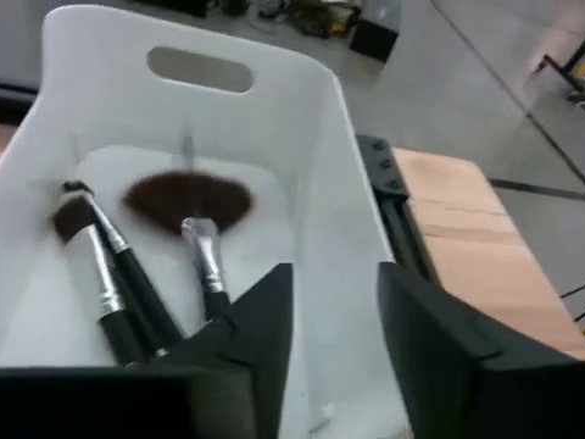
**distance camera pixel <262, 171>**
~0.265 m

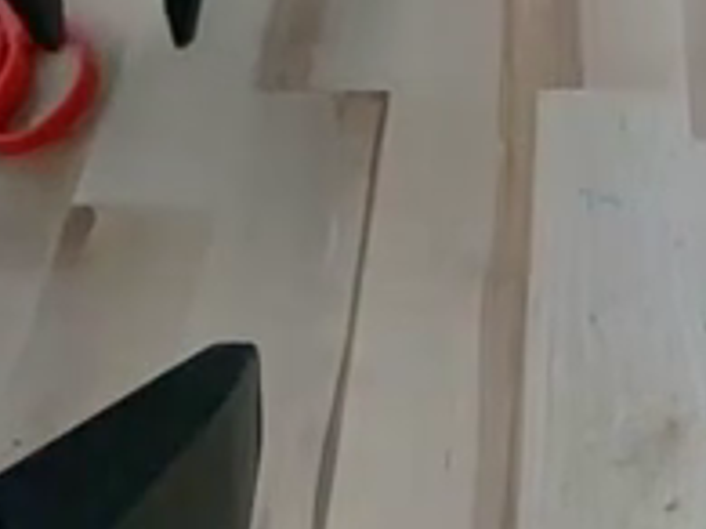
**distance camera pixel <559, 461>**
~0.272 m

